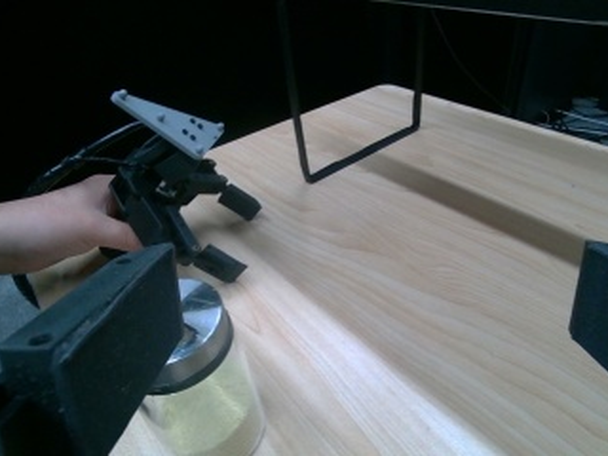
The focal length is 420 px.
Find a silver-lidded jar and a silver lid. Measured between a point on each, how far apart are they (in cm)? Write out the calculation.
Silver-lidded jar: at (200, 409), depth ≈ 19.3 cm
Silver lid: at (204, 346), depth ≈ 18.3 cm
Offset across the image ≈ 3.3 cm
Depth offset = 19.3 − 18.3 = 1.0 cm
Straight-line distance = √(offset across the image² + depth offset²) = √(3.3² + 1.0²) = 3.4 cm
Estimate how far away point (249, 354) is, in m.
0.295
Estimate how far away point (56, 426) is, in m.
0.057
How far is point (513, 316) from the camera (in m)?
0.294
